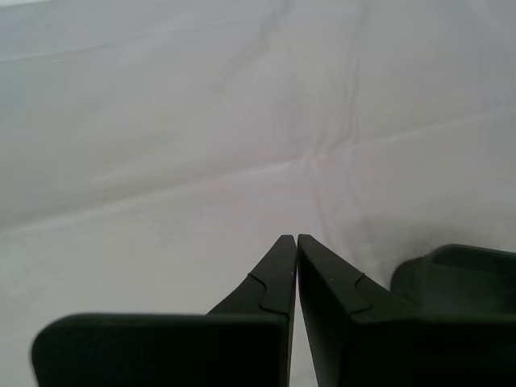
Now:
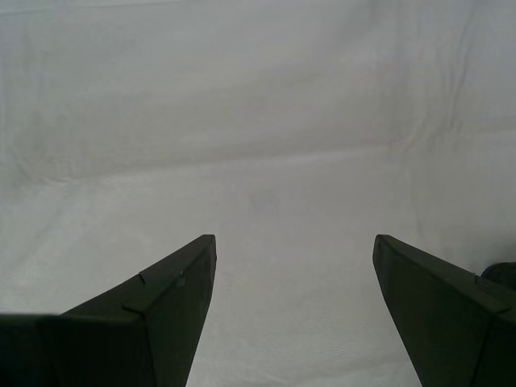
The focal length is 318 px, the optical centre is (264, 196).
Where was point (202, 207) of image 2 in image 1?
[113, 245]
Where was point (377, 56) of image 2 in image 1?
[273, 79]
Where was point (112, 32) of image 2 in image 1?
[13, 85]
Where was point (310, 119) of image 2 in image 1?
[213, 146]
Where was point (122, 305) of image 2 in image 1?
on the gripper
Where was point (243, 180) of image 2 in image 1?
[151, 213]
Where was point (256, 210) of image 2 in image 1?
[167, 241]
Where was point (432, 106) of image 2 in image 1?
[329, 119]
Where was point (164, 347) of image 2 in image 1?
on the gripper
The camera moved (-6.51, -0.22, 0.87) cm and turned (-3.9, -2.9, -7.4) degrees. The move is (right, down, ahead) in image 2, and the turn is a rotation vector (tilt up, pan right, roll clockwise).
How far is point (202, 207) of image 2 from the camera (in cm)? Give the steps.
Match in image 1: (113, 245)
Lens distortion: small
Corrected for the turn = (113, 245) rotated by (3.9, 2.9, 7.4) degrees = (130, 204)
Parallax in x = 130 - 202 = -72 px
Pixels from centre = 130 - 264 = -134 px
Depth = (focal length * move right - pixels from centre * move ahead) / parallax = (318 * (-6.51) - (-134) * 0.87) / (-72) = (-2070.18 - (-116.58)) / (-72) = -1953.6 / (-72) = 27.1 cm
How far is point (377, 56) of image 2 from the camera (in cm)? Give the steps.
Match in image 1: (273, 79)
Lens distortion: small
Corrected for the turn = (273, 79) rotated by (3.9, 2.9, 7.4) degrees = (307, 57)
Parallax in x = 307 - 377 = -70 px
Pixels from centre = 307 - 264 = 43 px
Depth = (focal length * move right - pixels from centre * move ahead) / parallax = (318 * (-6.51) - 43 * 0.87) / (-70) = (-2070.18 - 37.41) / (-70) = -2107.59 / (-70) = 30.1 cm
